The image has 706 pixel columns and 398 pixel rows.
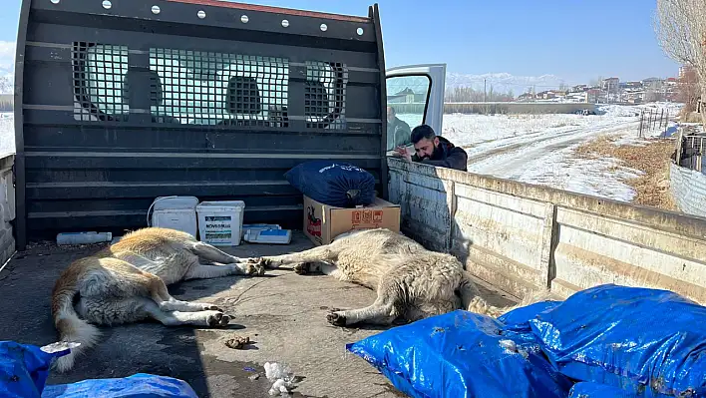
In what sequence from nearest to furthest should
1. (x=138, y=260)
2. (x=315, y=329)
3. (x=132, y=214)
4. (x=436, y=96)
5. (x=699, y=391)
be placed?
(x=699, y=391)
(x=315, y=329)
(x=138, y=260)
(x=132, y=214)
(x=436, y=96)

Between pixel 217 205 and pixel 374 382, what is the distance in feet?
11.5

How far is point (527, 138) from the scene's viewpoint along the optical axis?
36.6 m

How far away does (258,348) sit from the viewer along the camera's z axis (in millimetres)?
3314

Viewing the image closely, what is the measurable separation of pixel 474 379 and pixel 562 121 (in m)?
58.6

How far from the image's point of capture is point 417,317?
386 cm

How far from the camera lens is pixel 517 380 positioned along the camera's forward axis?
2.34m

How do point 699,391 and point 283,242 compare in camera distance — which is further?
point 283,242

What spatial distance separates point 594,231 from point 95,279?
351 centimetres

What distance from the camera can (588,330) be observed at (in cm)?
235

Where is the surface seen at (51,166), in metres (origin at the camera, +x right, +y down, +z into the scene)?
(-3.26, -0.36, 5.61)

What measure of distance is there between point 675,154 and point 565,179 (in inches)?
131

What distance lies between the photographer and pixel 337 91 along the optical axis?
6.61m

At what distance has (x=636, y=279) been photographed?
10.6 ft

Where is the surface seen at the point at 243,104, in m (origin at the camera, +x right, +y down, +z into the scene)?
(-1.32, -1.14, 6.27)

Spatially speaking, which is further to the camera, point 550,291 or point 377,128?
point 377,128

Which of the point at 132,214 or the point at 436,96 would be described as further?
the point at 436,96

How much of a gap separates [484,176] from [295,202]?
2625 mm

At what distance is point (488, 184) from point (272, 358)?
2.57 m

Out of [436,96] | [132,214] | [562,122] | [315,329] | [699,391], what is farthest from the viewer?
[562,122]

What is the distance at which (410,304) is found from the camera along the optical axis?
12.8ft

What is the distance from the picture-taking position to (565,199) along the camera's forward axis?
3773 millimetres

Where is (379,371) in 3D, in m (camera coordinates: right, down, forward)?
(0.15, 0.99, 2.99)
